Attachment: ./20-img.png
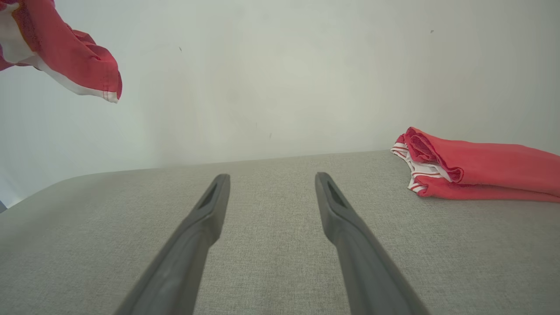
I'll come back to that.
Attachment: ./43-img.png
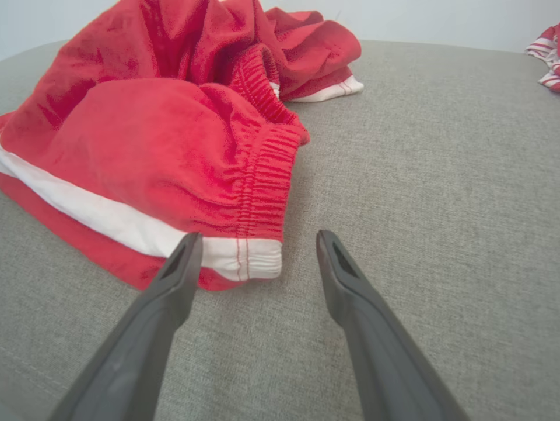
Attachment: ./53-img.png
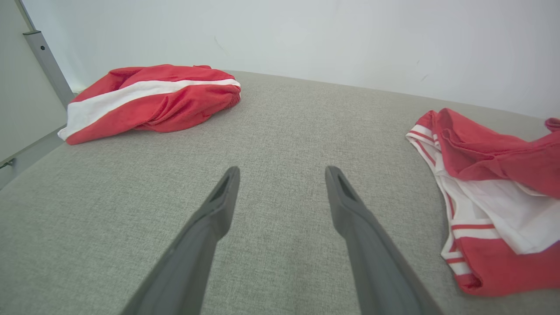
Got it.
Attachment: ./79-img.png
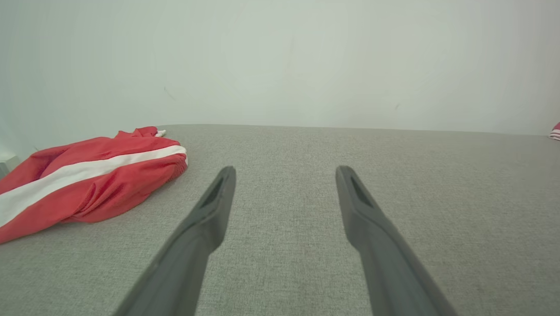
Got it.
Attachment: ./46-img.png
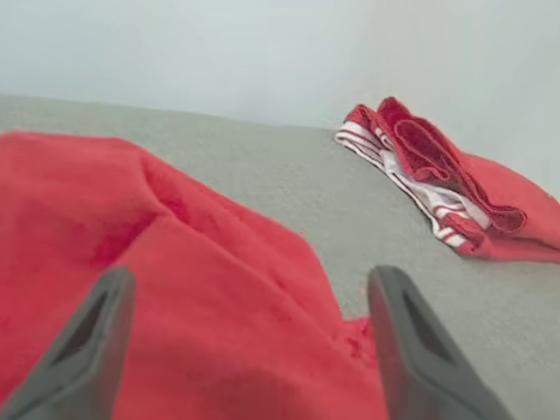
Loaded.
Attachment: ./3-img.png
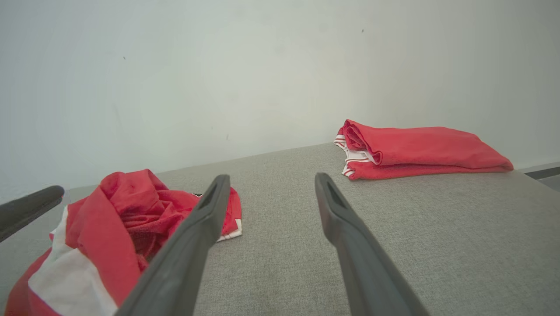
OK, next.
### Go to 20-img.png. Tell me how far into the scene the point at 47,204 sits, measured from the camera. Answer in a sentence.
In camera coordinates, the point at 47,204 has a depth of 0.365 meters.

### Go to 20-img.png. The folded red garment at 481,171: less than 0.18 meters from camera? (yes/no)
No.

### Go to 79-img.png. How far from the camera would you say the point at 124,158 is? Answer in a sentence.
Seen from the camera, the point at 124,158 lies at a depth of 0.298 meters.

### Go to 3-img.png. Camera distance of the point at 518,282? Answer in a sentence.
The point at 518,282 appears at a camera distance of 0.161 meters.

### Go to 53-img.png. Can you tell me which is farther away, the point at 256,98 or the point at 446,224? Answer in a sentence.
Of the point at 256,98 and the point at 446,224, the one farther from the camera is the point at 256,98.

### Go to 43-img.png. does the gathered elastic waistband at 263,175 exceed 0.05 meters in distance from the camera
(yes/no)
Yes.

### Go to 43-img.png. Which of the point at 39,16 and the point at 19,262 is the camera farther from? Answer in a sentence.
Of the point at 39,16 and the point at 19,262, the one sitting further away is the point at 39,16.

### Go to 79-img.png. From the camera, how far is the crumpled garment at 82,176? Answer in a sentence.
The crumpled garment at 82,176 lies at roughly 0.265 meters from the camera.

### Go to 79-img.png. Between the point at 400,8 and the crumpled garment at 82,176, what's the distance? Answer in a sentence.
The distance of the point at 400,8 from the crumpled garment at 82,176 is about 0.654 meters.

